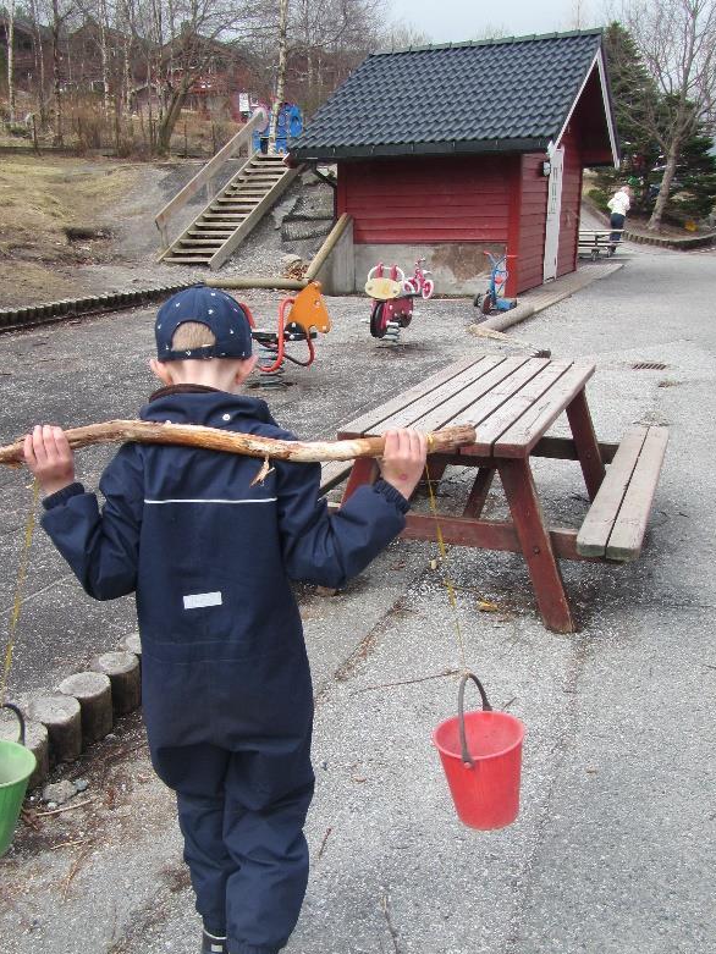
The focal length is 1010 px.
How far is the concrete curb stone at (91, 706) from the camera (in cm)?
345.7
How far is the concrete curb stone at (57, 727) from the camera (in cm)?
331.1
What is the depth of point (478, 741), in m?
2.396
